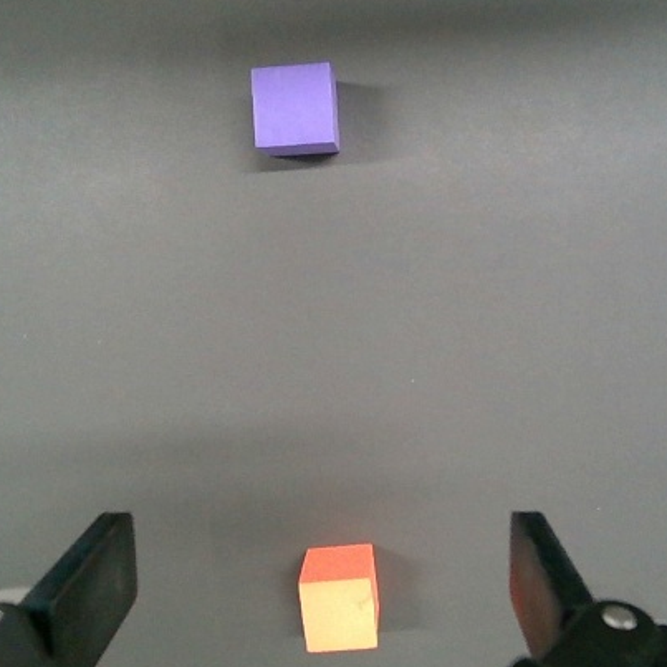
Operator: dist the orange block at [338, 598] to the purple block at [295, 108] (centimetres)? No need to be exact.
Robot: Approximately 40 cm
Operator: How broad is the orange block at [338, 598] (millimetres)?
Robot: Approximately 65 mm
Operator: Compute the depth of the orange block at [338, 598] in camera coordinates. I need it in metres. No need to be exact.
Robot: Approximately 0.53 m
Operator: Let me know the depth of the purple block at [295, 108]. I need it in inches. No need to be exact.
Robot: Approximately 19 in
